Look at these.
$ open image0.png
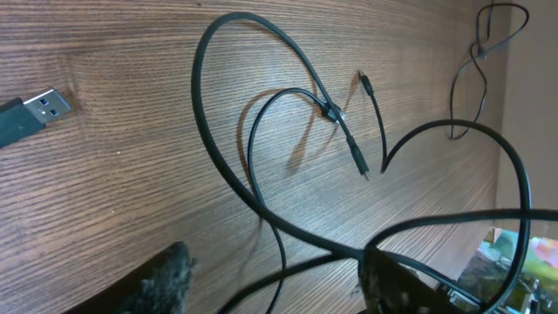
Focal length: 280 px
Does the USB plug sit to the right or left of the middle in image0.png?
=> left
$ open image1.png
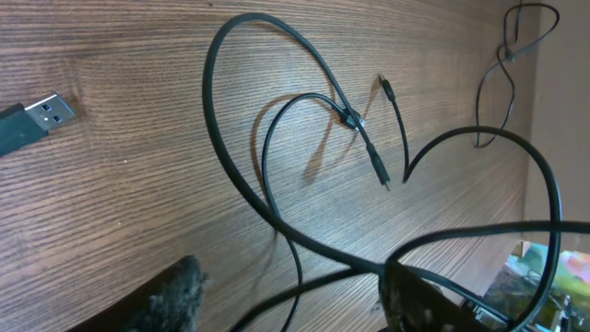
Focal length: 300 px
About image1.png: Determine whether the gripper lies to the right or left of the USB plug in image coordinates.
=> right
